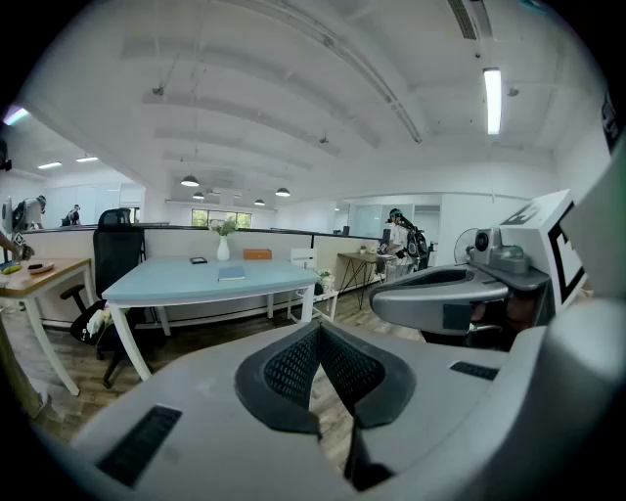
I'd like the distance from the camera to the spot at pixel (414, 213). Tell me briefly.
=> Somewhere near 14.0 feet.
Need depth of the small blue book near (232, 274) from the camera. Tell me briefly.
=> The small blue book near (232, 274) sits about 2.6 feet away.
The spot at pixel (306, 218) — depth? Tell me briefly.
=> About 18.7 feet.
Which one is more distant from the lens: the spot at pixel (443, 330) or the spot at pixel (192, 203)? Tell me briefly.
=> The spot at pixel (192, 203) sits farther back.
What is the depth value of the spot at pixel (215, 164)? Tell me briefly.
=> Depth: 13.5 feet.
